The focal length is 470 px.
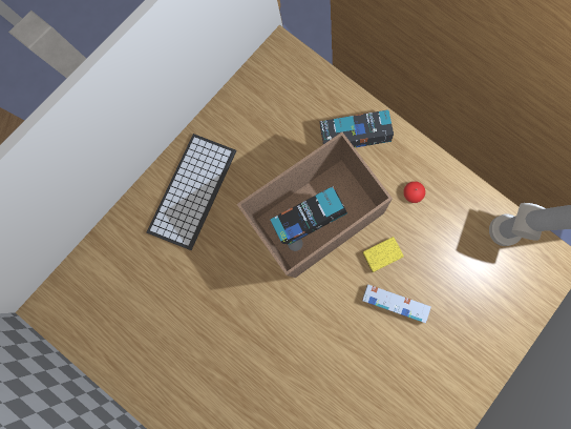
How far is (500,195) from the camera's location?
1.265 m

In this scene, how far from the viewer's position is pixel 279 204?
1329 millimetres

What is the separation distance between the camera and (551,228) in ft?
3.176

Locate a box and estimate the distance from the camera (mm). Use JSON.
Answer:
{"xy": [360, 128], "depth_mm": 1271}

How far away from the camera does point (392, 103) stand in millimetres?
1978

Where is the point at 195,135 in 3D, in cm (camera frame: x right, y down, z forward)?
(-24.8, -22.3, 137.7)

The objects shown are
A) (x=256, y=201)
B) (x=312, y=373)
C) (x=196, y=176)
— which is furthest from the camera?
(x=196, y=176)

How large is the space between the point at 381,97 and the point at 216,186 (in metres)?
0.988

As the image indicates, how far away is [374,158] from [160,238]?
2.048 feet

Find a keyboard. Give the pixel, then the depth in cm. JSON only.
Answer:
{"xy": [191, 191], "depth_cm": 134.8}

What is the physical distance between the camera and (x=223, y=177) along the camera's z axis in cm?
134.9

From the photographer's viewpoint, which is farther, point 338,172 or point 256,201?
point 338,172

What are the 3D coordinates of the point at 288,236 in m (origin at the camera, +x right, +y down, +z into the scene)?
(0.007, 0.051, 1.139)

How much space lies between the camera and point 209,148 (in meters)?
1.363

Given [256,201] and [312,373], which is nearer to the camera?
[256,201]

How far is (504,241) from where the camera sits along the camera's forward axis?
121.1 cm

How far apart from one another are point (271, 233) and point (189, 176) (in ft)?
0.907

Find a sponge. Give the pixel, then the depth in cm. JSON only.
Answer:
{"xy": [383, 254], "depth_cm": 124.3}

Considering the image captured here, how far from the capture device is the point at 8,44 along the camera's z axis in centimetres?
248.7

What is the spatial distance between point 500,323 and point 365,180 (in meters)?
0.531
